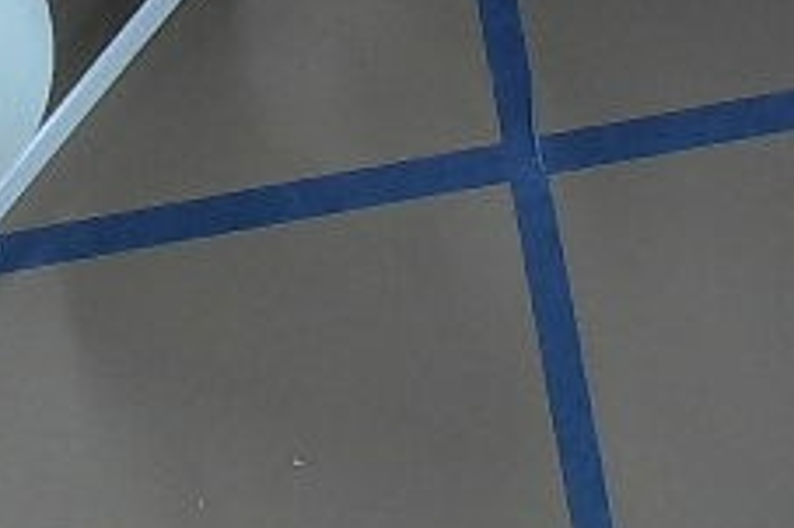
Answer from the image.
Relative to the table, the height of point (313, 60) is 0 millimeters.
